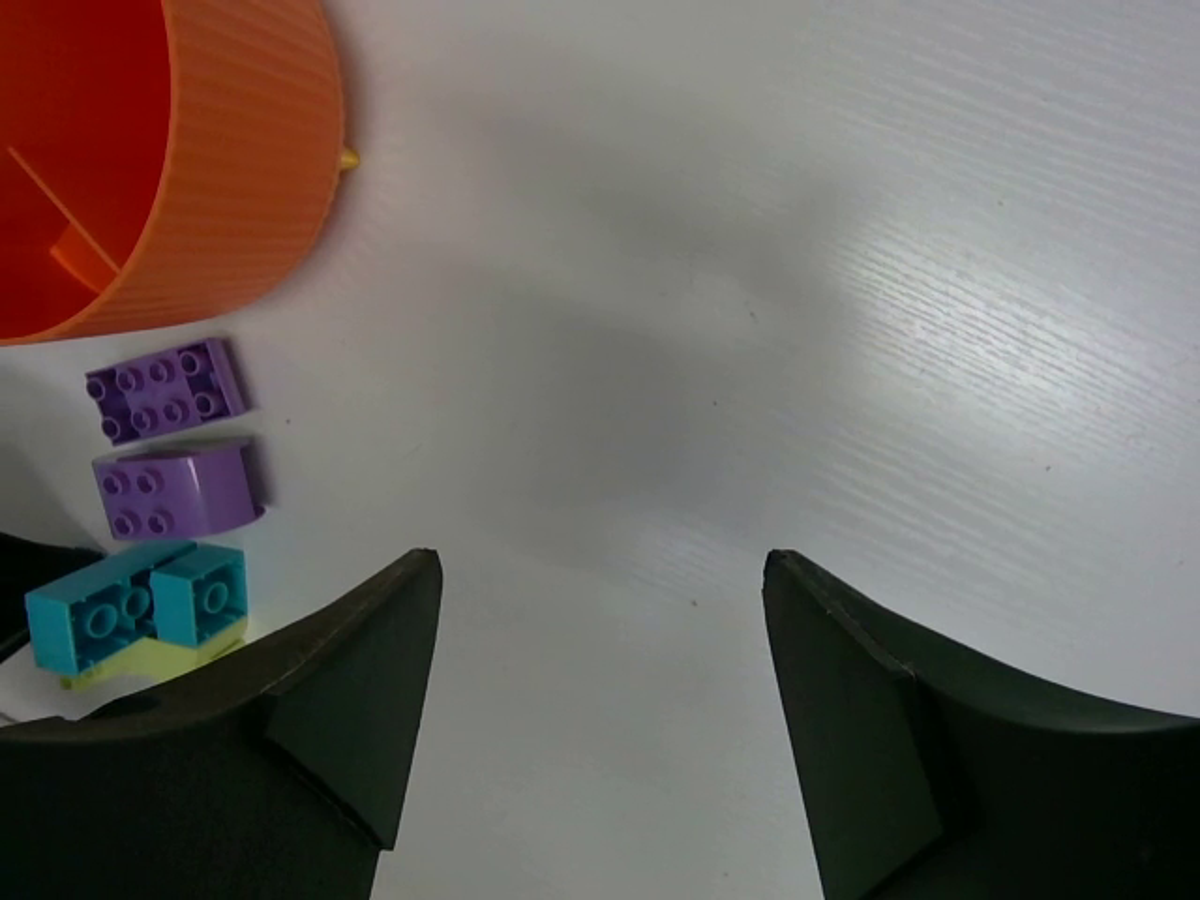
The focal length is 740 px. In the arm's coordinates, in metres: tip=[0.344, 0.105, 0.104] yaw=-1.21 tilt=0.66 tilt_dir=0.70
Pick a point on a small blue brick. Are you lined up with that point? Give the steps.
Small blue brick: pixel (197, 589)
Where the gripper would land if lowered vertically: (686, 442)
Gap right in the image ≈ -0.199 m
Gap up in the image ≈ -0.067 m
Image right, in the arm's axes = (cos(yaw), sin(yaw)) = (cos(-1.21), sin(-1.21)) = (0.353, -0.936)
Image up, in the arm's axes = (-sin(yaw), cos(yaw)) = (0.936, 0.353)
Move = gap right × image right + gap up × image up = -0.199 × (0.353, -0.936) + (-0.067) × (0.936, 0.353) = (-0.133, 0.163) m
Goal = tip + move = (0.344, 0.105) + (-0.133, 0.163) = (0.211, 0.268) m
Distance to move = √((-0.133)² + 0.163²) = 0.210 m
Lined up (within 0.02 m)? 0.210 ≥ 0.02, so no
